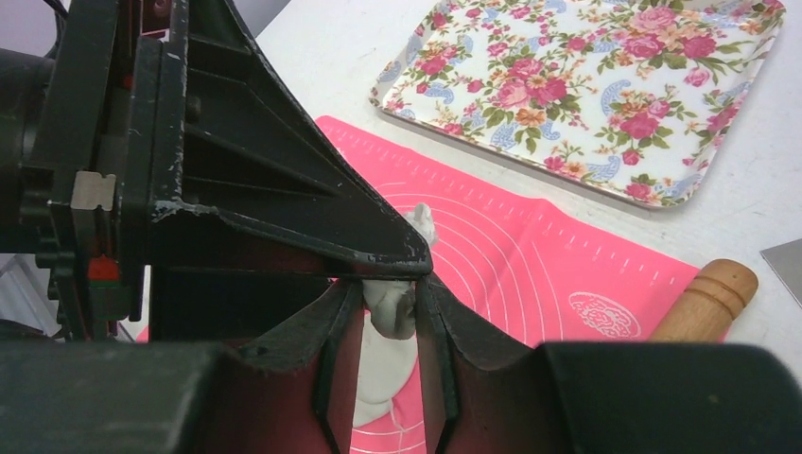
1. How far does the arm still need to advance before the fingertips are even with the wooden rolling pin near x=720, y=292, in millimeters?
39 mm.
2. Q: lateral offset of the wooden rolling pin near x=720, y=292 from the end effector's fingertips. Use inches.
It comes to 7.4 in right.
